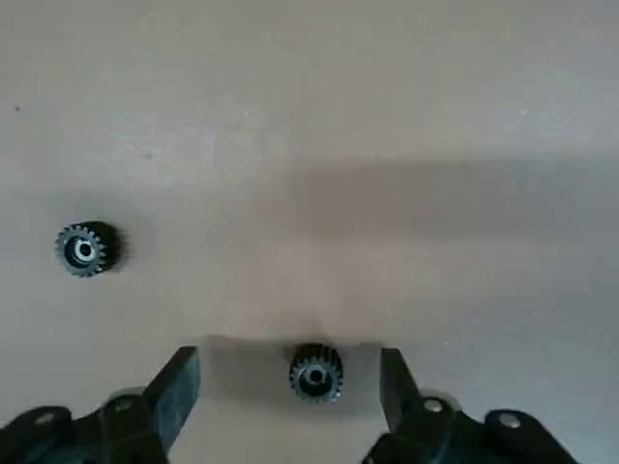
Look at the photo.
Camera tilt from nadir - 10°
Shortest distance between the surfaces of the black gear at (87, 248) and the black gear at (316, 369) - 82 mm
